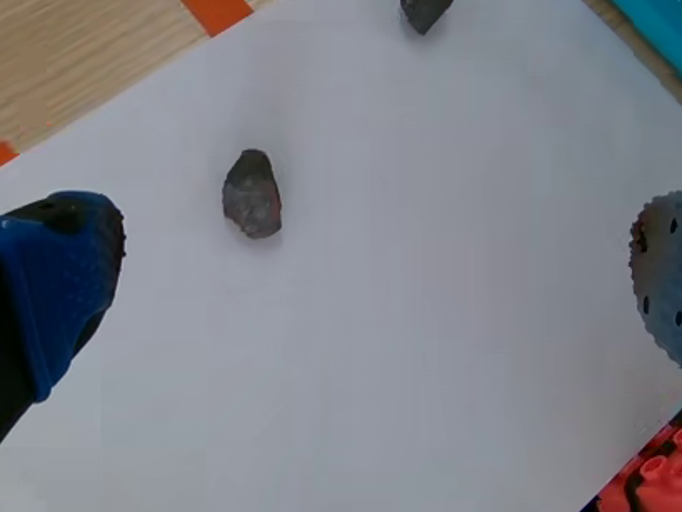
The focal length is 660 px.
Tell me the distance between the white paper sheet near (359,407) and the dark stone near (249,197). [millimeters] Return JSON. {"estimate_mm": 77}
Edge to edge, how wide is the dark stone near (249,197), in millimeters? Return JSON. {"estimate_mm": 18}
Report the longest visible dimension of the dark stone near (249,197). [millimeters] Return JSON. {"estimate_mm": 29}
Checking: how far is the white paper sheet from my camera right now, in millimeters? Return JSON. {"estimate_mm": 214}
